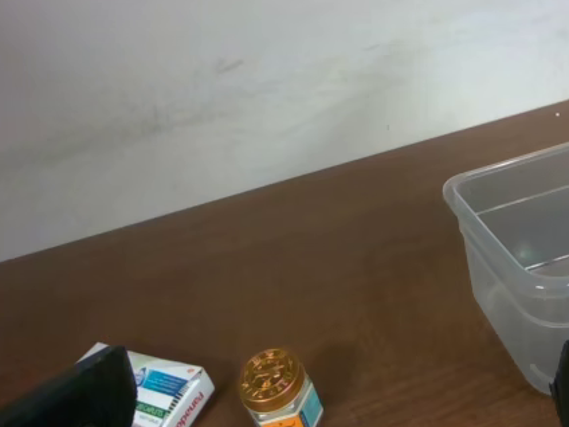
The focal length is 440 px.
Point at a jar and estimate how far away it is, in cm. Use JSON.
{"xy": [281, 399], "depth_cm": 25.1}
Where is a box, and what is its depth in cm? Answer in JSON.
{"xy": [173, 383], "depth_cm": 30.3}
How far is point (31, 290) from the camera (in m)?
0.528
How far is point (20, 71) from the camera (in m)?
0.513
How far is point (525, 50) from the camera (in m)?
0.606
